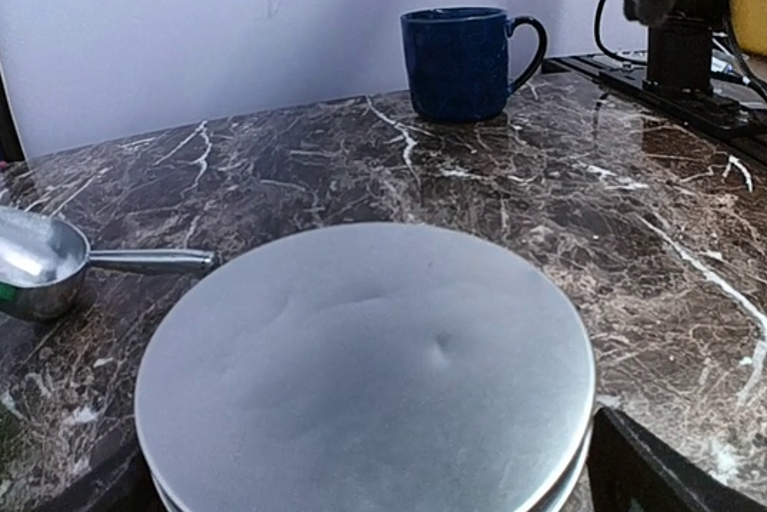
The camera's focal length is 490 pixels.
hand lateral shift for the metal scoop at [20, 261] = 0.178 m left
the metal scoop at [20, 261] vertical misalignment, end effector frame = 0.024 m down
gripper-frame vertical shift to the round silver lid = 0.030 m up
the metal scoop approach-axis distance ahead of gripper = 0.100 m
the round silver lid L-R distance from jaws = 0.005 m left
